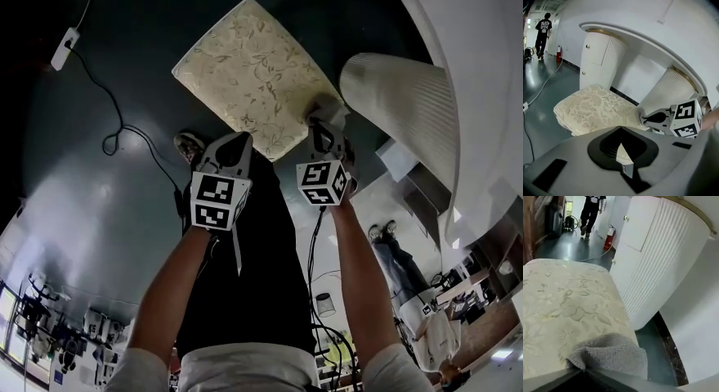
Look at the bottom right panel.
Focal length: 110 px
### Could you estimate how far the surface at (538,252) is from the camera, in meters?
1.196 m

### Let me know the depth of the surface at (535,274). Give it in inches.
7.0 in

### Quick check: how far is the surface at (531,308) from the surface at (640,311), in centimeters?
54.3 cm

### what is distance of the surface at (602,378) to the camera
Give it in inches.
2.8 in

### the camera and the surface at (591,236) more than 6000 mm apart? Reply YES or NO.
NO

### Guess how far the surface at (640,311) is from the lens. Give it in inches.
23.6 in

